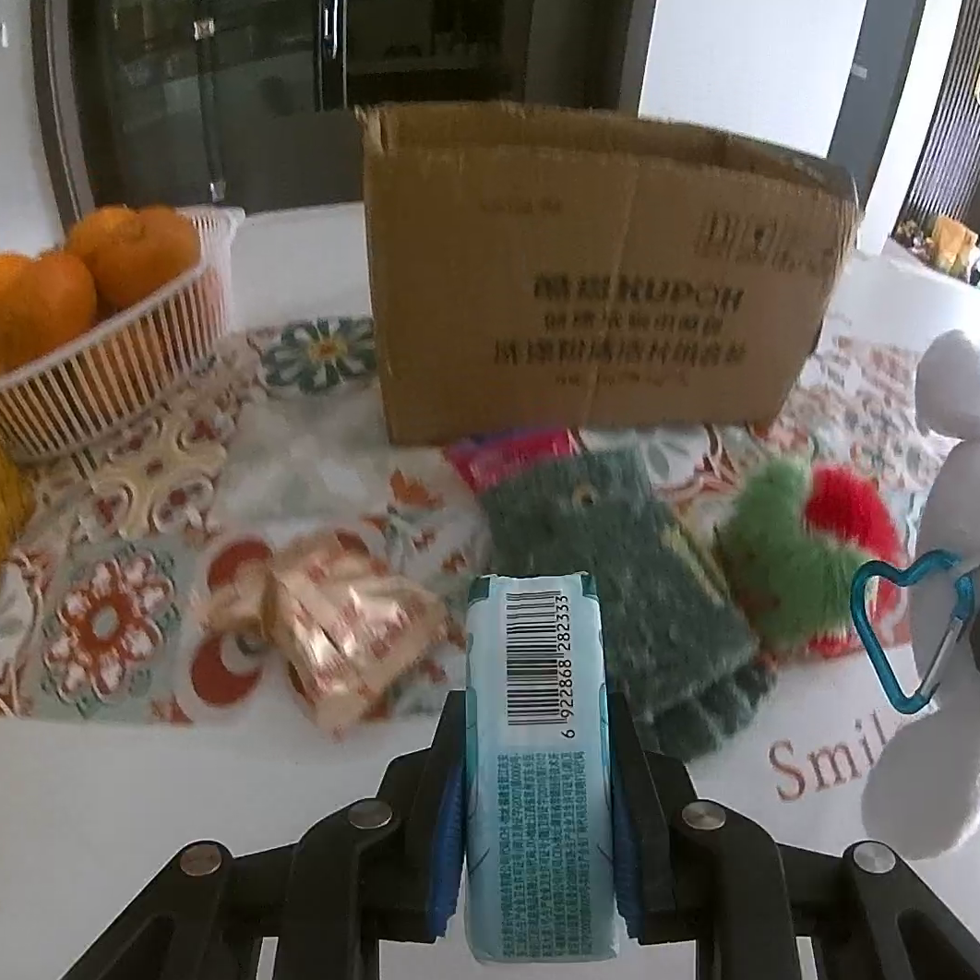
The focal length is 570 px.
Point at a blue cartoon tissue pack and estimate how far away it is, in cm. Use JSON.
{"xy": [539, 824], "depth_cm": 8.7}
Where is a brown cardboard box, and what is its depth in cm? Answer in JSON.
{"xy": [565, 266], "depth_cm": 21.4}
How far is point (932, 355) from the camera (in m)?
0.124
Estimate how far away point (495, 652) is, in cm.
10.1
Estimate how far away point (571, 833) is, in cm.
8.6
